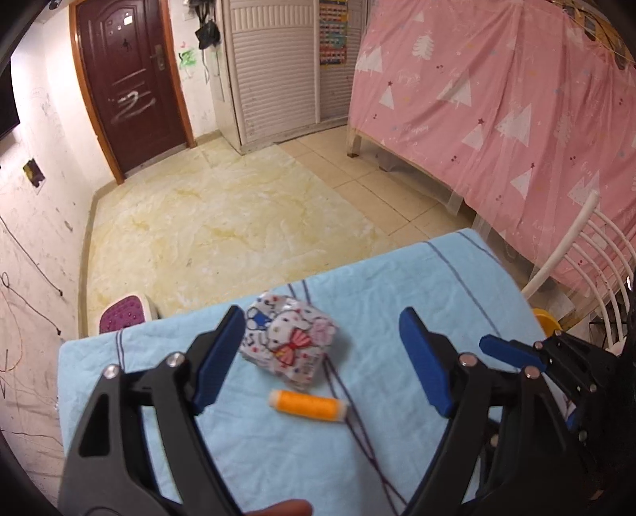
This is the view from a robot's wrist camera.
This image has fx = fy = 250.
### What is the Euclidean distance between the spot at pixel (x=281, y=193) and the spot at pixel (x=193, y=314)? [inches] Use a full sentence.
The distance of the spot at pixel (x=281, y=193) from the spot at pixel (x=193, y=314) is about 54.5 inches.

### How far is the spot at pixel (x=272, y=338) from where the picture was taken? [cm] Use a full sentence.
The distance from the camera to the spot at pixel (x=272, y=338) is 17.2 centimeters.

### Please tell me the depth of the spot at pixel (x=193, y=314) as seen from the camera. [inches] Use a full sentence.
Relative to the camera, the spot at pixel (x=193, y=314) sits at a depth of 8.2 inches.

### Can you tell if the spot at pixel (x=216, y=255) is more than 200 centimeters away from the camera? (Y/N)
N

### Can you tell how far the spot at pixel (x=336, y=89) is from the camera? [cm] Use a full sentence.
The spot at pixel (x=336, y=89) appears at a camera distance of 194.1 centimeters.

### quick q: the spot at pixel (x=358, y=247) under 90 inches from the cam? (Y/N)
Y

